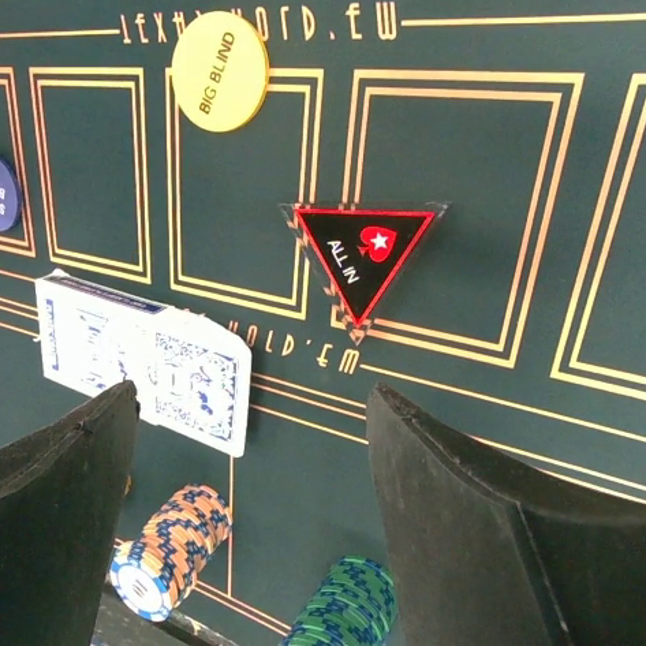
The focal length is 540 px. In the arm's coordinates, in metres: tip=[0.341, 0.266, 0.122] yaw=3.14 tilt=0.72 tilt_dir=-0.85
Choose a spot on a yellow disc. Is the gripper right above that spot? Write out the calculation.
Yellow disc: pixel (219, 59)
Spot straight below the gripper: (365, 303)
Error right in the image ≈ -0.072 m
Error up in the image ≈ 0.098 m
Image right, in the arm's axes = (cos(yaw), sin(yaw)) = (cos(3.14), sin(3.14)) = (-1.000, 0.002)
Image up, in the arm's axes = (-sin(yaw), cos(yaw)) = (-0.002, -1.000)
Move = error right × image right + error up × image up = -0.072 × (-1.000, 0.002) + 0.098 × (-0.002, -1.000) = (0.072, -0.098) m
New position = tip + move = (0.341, 0.266) + (0.072, -0.098) = (0.413, 0.168) m
Length of the move = √(0.072² + (-0.098)²) = 0.122 m
Lined up (within 0.02 m)? 0.122 ≥ 0.02, so no
